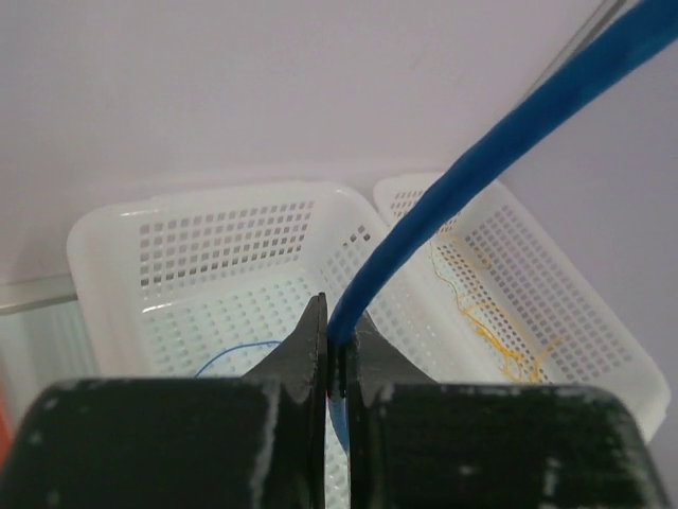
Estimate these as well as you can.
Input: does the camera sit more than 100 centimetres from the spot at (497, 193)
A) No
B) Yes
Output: A
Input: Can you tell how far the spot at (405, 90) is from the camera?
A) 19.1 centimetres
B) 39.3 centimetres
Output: B
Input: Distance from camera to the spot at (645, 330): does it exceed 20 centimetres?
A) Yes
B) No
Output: A
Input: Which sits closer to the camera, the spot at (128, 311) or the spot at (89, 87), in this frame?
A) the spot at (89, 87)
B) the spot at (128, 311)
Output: A
